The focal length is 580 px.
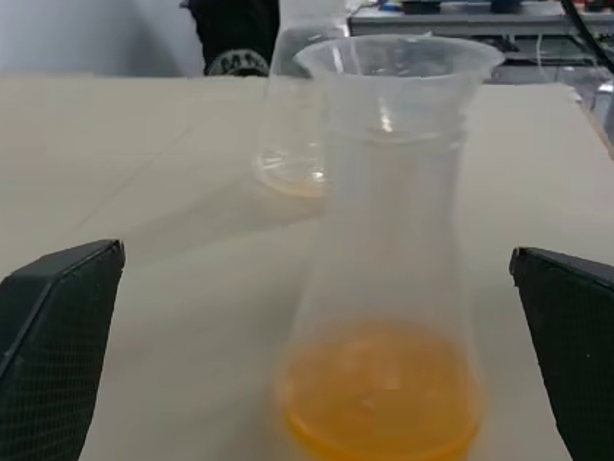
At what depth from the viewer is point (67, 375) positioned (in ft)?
0.239

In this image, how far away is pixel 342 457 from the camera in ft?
0.692

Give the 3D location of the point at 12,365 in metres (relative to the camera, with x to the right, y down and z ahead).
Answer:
(-0.032, 0.015, 0.060)

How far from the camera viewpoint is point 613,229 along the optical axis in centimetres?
37.4

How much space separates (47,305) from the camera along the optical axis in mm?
69

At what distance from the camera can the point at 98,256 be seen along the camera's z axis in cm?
8.8

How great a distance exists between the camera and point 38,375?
65 mm

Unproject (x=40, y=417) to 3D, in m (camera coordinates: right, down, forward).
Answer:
(-0.031, 0.022, 0.065)

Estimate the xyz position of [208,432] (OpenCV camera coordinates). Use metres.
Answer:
(-0.039, 0.079, 0.224)

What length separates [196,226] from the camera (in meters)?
0.387

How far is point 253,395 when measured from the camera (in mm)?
239

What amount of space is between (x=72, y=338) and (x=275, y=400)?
17.2 centimetres

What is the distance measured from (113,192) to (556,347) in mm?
402

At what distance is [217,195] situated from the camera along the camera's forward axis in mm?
428
